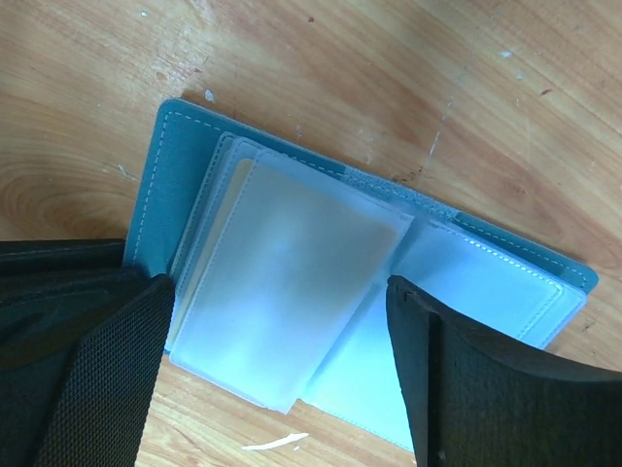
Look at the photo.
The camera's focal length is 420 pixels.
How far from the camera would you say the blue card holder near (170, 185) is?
It's 13.0 centimetres away.
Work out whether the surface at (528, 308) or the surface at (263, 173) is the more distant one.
My answer is the surface at (528, 308).
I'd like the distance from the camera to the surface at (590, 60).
Close to 12.4 centimetres.
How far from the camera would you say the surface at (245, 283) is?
The surface at (245, 283) sits about 14.5 centimetres away.
